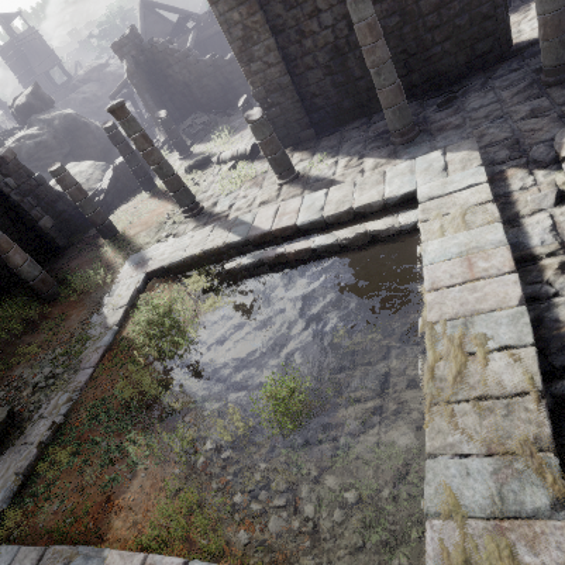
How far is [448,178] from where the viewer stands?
8.85 metres

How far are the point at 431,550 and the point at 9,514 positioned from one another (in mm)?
7057

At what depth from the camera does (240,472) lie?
650 centimetres

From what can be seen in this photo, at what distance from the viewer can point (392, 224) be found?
31.7 ft

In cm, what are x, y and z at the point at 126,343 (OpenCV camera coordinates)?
(-375, 146, 1064)

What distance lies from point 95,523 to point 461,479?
5.54 meters

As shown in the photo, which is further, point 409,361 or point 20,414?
point 20,414

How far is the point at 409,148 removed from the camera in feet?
37.2

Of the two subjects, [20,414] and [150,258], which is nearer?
[20,414]

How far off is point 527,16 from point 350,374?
1335cm

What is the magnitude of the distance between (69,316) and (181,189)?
16.6 feet

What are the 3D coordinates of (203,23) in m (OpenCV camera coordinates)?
(-5.03, -16.37, 28.89)

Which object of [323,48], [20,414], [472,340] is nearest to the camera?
[472,340]

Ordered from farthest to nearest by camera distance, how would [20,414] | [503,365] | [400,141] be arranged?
[400,141] → [20,414] → [503,365]

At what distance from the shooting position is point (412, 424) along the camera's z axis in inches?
234

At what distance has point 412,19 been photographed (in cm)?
1257

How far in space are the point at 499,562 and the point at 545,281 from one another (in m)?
3.85

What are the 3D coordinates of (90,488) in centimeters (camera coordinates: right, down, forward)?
(-328, 352, 751)

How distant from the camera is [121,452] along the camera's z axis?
7850 millimetres

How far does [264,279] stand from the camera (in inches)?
408

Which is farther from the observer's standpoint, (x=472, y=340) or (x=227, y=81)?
(x=227, y=81)

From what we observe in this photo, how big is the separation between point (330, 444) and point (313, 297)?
3.40 meters

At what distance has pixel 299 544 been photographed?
5316 millimetres
